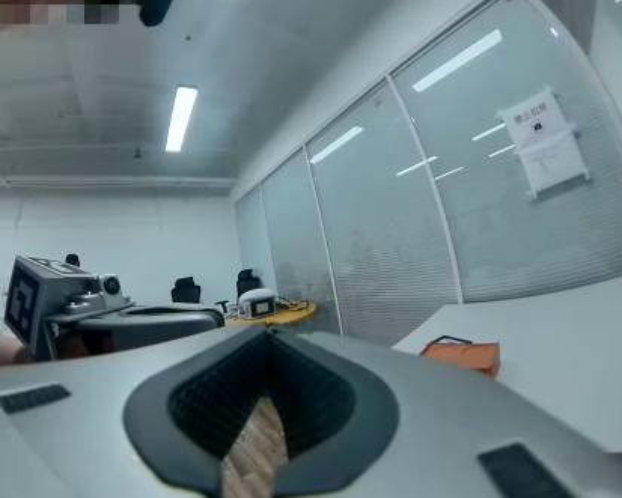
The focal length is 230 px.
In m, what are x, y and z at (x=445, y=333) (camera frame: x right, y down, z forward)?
(0.606, 0.388, 0.982)

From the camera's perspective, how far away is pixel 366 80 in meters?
1.520

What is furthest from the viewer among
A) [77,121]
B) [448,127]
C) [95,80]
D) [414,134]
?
[77,121]

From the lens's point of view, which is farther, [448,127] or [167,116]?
[167,116]

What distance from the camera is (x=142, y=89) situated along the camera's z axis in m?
1.990

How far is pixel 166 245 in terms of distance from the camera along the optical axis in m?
3.273

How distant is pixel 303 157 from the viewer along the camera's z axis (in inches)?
89.88

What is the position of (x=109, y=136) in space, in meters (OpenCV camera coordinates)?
(-3.300, -1.787, 2.519)

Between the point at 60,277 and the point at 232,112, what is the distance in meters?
3.580

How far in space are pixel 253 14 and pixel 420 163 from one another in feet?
7.322

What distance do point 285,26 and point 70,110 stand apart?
10.897 feet

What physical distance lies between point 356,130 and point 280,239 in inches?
62.44

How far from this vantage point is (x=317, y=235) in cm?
229.4

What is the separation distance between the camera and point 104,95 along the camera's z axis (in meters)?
1.820

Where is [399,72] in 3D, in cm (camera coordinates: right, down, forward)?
(69.5, -121.2, 131.6)

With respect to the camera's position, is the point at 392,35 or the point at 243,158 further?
the point at 243,158

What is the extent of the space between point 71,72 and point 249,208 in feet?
10.583

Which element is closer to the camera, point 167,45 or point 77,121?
point 167,45

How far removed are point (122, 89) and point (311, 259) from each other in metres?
3.302

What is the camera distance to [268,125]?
269.1cm

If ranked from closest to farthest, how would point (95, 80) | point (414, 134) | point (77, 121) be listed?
point (414, 134)
point (95, 80)
point (77, 121)

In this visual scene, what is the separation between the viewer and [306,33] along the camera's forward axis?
188.9cm

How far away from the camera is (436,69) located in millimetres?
1134
